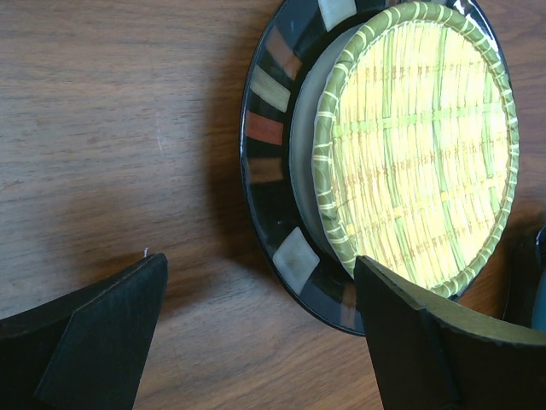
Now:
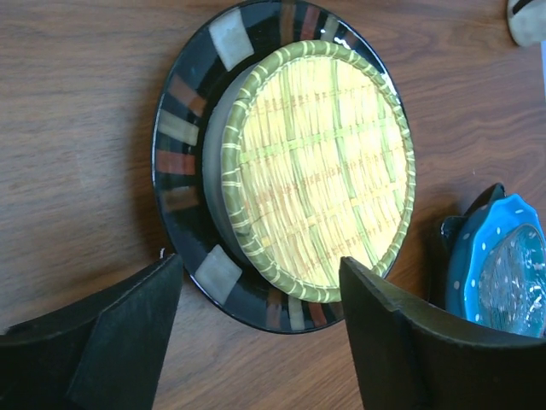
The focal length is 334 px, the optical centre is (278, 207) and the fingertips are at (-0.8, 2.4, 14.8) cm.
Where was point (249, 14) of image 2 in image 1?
out of view
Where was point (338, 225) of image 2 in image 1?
[425, 220]
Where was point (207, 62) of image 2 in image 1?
[307, 18]
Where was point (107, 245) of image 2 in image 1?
[177, 215]
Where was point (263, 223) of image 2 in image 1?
[349, 208]
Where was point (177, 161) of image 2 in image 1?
[266, 127]
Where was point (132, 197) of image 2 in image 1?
[208, 166]
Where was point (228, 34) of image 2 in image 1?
out of view
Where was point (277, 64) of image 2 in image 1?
[385, 26]
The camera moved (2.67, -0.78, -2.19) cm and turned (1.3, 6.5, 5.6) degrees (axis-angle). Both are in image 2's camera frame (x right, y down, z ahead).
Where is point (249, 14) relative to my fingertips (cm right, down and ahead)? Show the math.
Match in image 1: out of view, so can't triangulate
Depth by eye: about 19.6 cm
Right of the camera: about -1.7 cm
Down from the camera: about -11.5 cm
From the fingertips = (right, down, depth) - fingertips = (-1.7, -11.5, 19.6) - (-0.8, 2.4, 14.8) = (-0.9, -13.9, 4.8) cm
Between the fingers? no
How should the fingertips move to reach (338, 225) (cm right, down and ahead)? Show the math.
Match in image 1: (425, 220)
Lens distortion: small
Corrected for the turn = (425, 220) rotated by (-1.3, -6.5, -5.6) degrees = (383, 215)
Shift in x = 383 - 338 = 45 px
Pixels from centre = 383 - 278 = 105 px
Depth = (focal length * move right - pixels from centre * move ahead) / shift = (334 * 2.67 - 105 * (-2.19)) / 45 = (891.78 - (-229.95)) / 45 = 1121.73 / 45 = 24.9 cm
Right of the camera = (x - centre x) * depth / focal length = (338 - 278) * 24.9 / 334 = 4.5 cm
Down from the camera = (y - centre y) * depth / focal length = (225 - 207) * 24.9 / 334 = 1.3 cm
From the fingertips = (right, down, depth) - fingertips = (4.5, 1.3, 24.9) - (-0.8, 2.4, 14.8) = (5.3, -1.1, 10.1) cm
Between the fingers? no
